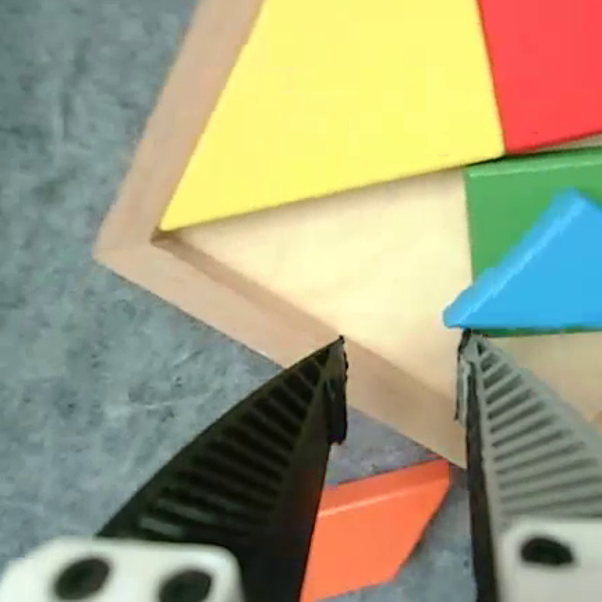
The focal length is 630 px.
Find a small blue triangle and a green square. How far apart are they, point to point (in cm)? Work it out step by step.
Small blue triangle: at (574, 273), depth ≈ 11.7 cm
Green square: at (510, 190), depth ≈ 11.6 cm
Difference across the image ≈ 2.0 cm
Depth difference = 11.7 - 11.6 = 0.1 cm
Straight-line distance = √(difference across the image² + depth difference²) = √(2.0² + 0.1²) = 2.0 cm
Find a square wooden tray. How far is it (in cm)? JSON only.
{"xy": [364, 266], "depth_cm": 13.3}
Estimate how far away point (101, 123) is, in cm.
12.8
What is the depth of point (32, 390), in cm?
15.3
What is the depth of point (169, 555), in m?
0.07
